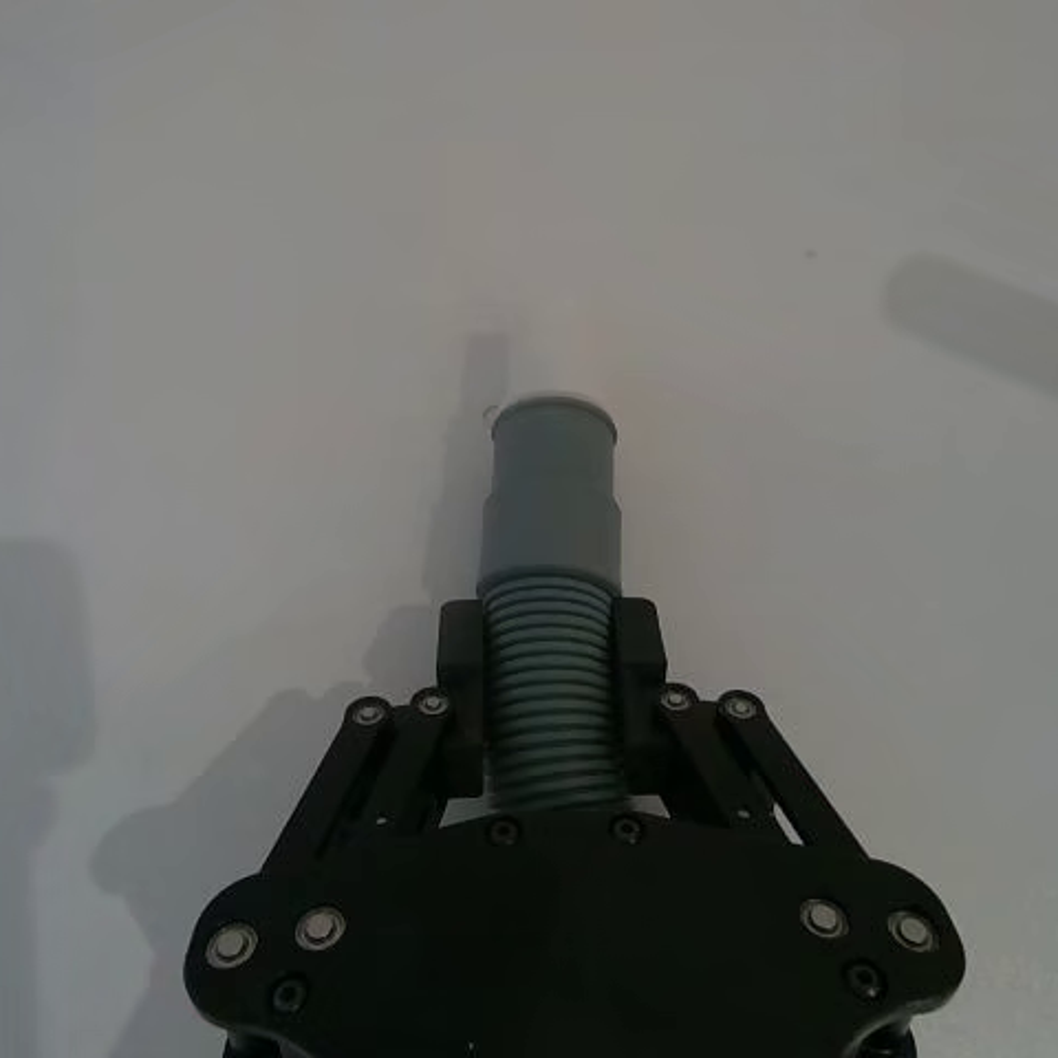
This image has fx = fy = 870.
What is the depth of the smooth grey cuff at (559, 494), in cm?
16.3
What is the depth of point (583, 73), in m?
0.236
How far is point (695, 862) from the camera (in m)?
0.101
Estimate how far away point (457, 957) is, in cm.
9.3
